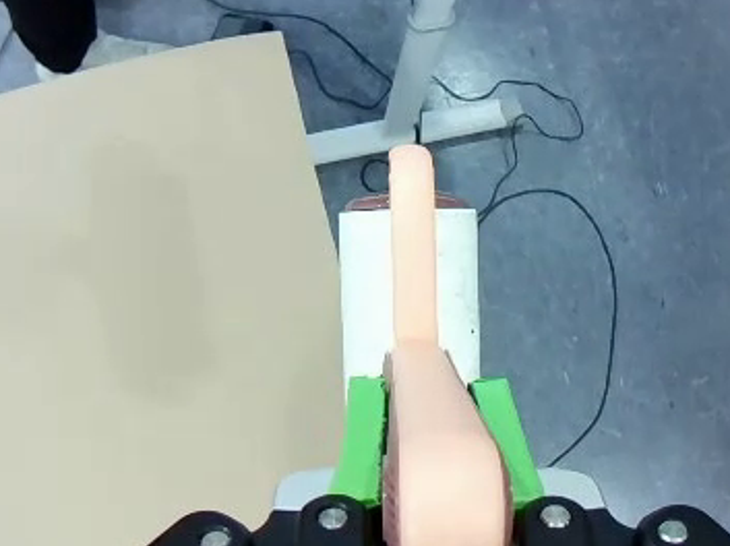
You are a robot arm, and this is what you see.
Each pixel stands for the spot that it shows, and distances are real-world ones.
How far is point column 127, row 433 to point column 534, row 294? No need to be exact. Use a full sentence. Measured point to point, point column 127, row 433 and point column 534, row 294 are 109 cm apart.
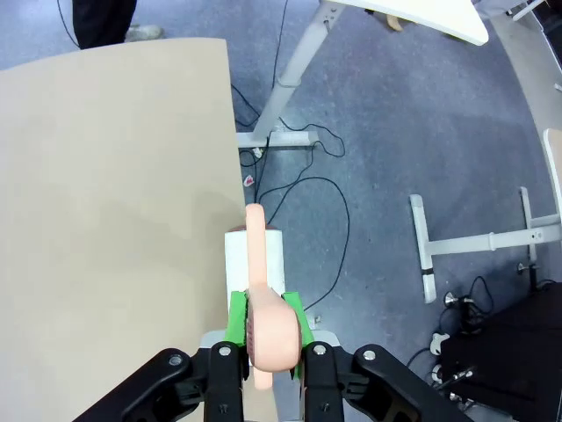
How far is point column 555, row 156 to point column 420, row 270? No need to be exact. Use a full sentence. Measured point to point, point column 555, row 156 and point column 420, row 270 are 86 cm apart.
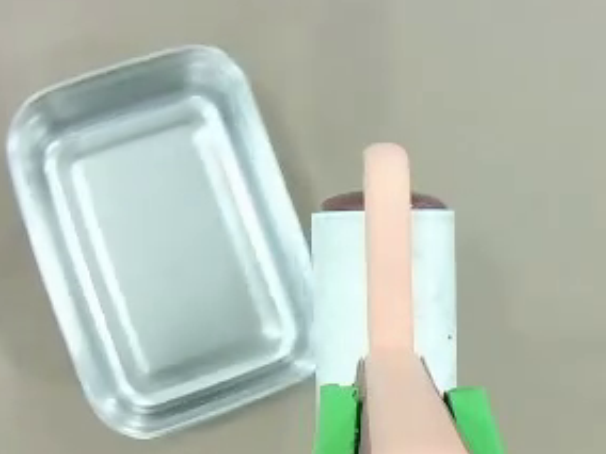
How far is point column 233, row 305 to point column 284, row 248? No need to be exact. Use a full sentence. Measured point to point, point column 233, row 305 and point column 284, row 248 are 5 cm apart.
